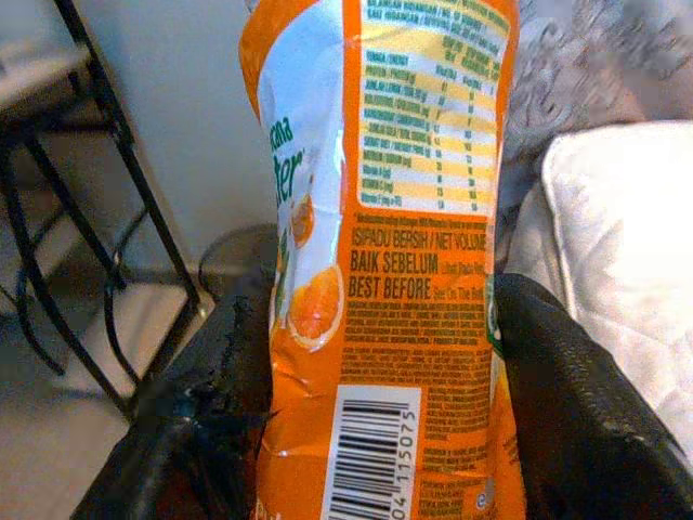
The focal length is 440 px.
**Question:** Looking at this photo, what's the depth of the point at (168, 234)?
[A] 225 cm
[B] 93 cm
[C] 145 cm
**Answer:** B

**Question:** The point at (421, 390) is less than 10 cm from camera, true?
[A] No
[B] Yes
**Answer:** B

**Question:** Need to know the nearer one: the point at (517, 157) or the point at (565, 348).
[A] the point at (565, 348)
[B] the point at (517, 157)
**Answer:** A

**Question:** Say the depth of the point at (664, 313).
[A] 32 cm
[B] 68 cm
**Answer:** A

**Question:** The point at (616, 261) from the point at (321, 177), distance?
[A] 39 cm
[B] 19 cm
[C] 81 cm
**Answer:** A

